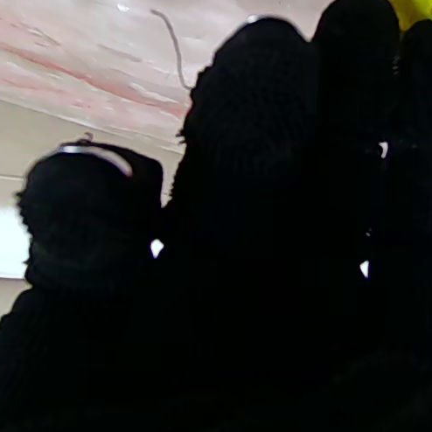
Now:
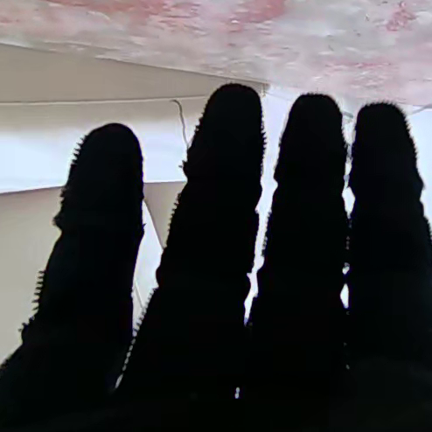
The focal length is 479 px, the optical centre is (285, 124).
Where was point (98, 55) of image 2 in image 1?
[163, 146]
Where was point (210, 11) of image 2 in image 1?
hidden
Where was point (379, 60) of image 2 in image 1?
out of view
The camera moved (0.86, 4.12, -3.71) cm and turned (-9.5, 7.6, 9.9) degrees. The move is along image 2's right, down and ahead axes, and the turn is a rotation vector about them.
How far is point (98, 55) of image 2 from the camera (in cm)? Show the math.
Match in image 1: (163, 146)
Lens distortion: small
Without the rotation = (163, 146) rotated by (9.5, -7.6, -9.9) degrees = (91, 93)
Disparity in y = 93 - 55 = 38 px
Pixels from centre = 93 - 124 = -31 px
Depth = (focal length * move down - pixels from centre * move ahead) / disparity = (479 * 4.12 - (-31) * (-3.71)) / 38 = (1973.48 - 115.01) / 38 = 1858.47 / 38 = 48.9 cm
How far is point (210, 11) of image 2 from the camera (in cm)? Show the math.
Match in image 1: hidden, so can't triangulate
Depth ~ 37.4 cm
